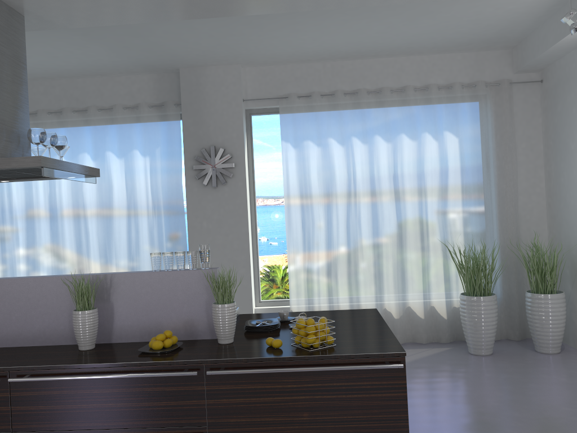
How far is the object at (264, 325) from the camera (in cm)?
341.4
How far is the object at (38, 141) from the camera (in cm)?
353.2
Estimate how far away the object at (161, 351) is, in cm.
299.9
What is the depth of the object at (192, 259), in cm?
325.5
